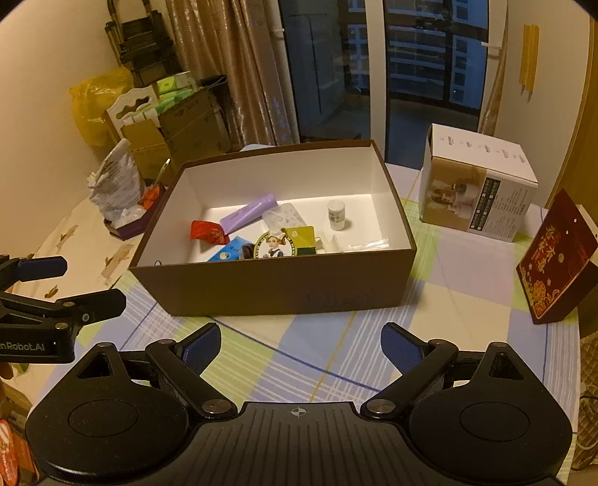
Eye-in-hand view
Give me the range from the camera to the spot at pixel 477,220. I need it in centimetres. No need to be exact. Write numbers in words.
Thirty-six centimetres.

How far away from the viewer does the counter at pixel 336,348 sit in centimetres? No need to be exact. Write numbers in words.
Thirty-one centimetres.

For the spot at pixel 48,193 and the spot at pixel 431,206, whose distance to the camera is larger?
The spot at pixel 48,193.

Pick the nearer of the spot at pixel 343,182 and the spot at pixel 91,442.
The spot at pixel 91,442.

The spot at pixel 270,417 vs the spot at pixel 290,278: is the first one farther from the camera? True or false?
False.

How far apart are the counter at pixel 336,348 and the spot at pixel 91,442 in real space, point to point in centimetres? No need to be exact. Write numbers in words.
Thirty centimetres.

